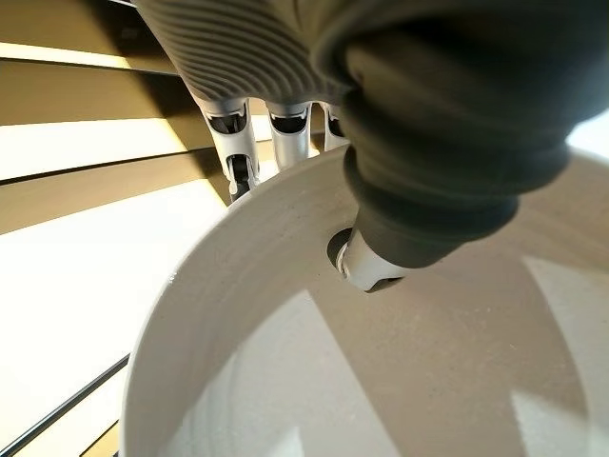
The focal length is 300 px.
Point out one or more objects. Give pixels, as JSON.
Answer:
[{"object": "pale plate", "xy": [285, 380]}]

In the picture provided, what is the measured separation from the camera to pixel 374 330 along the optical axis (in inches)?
5.17

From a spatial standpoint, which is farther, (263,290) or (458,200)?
(263,290)

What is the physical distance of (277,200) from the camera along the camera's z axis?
0.107 meters

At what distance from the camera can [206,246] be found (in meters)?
0.109

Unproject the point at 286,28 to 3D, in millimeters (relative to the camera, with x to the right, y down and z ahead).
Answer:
(-5, -47, 64)

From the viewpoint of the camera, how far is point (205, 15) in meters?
0.063

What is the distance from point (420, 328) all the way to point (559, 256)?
0.194ft

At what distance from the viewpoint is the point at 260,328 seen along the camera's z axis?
0.136 m

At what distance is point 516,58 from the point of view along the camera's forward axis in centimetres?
4.1

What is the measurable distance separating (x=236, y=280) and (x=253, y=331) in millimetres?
28

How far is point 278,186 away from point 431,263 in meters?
0.056

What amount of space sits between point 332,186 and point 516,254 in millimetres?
79

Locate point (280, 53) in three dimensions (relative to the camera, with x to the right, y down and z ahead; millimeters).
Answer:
(-7, -45, 70)

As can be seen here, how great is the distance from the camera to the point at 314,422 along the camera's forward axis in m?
0.126

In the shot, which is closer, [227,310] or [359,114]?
[359,114]

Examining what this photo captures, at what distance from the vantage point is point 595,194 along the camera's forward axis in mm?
93
